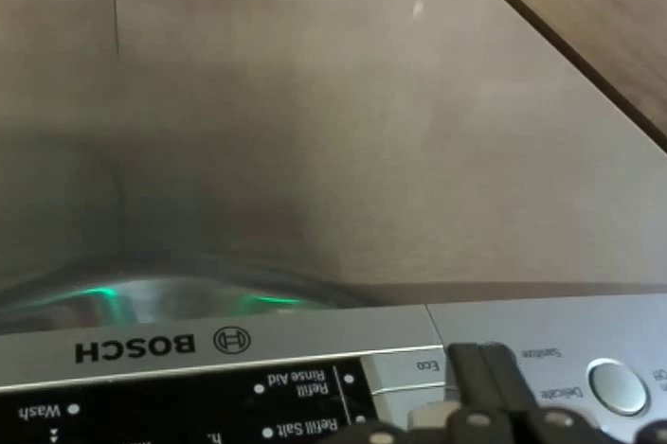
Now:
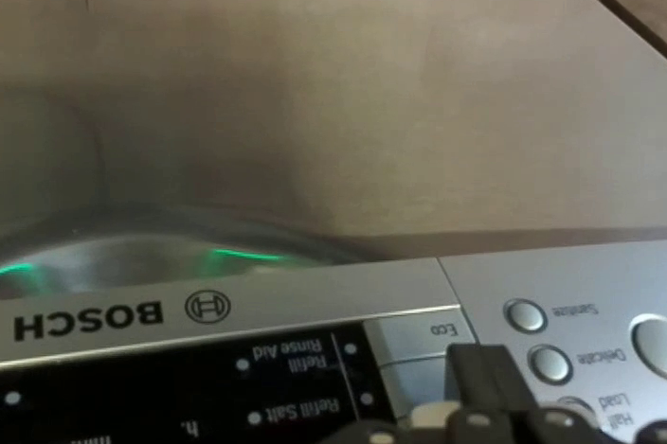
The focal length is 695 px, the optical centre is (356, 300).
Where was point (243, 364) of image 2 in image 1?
[259, 389]
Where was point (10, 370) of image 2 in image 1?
[72, 386]
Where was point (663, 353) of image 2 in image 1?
[615, 392]
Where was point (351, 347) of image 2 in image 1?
[349, 378]
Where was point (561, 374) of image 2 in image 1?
hidden
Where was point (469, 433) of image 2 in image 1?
on the gripper
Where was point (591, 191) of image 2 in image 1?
[566, 249]
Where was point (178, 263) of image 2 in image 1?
[207, 302]
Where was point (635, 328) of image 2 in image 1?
[592, 370]
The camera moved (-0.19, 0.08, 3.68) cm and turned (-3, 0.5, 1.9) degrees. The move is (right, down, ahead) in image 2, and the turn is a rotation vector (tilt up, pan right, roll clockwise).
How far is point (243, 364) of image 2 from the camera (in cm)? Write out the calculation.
In image 1: (259, 389)
Lens distortion: small
With the camera's turn undone = (259, 389) rotated by (3, -0.5, -1.9) degrees = (256, 356)
Parallax in x = 256 - 243 = 13 px
Pixels from centre = 256 - 356 = -100 px
Depth = (focal length * move right - pixels from centre * move ahead) / parallax = (695 * (-0.19) - (-100) * 3.68) / 13 = (-132.05 - (-368)) / 13 = 235.95 / 13 = 18.1 cm
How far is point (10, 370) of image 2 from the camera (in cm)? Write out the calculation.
In image 1: (72, 386)
Lens distortion: small
With the camera's turn undone = (72, 386) rotated by (3, -0.5, -1.9) degrees = (69, 359)
Parallax in x = 69 - 10 = 59 px
Pixels from centre = 69 - 356 = -287 px
Depth = (focal length * move right - pixels from centre * move ahead) / parallax = (695 * (-0.19) - (-287) * 3.68) / 59 = (-132.05 - (-1056.16)) / 59 = 924.11 / 59 = 15.7 cm
